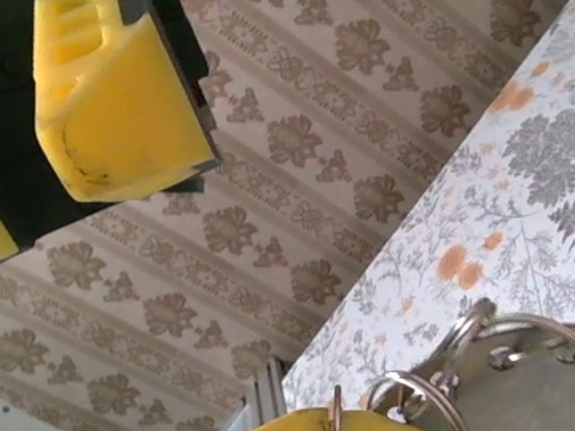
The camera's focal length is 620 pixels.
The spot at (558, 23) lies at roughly 68.6 cm from the camera.
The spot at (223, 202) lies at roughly 79.1 cm from the camera.
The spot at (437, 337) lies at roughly 57.6 cm from the camera.
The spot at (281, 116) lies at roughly 76.3 cm from the camera.
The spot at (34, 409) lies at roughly 85.7 cm from the camera.
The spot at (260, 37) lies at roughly 72.8 cm from the camera.
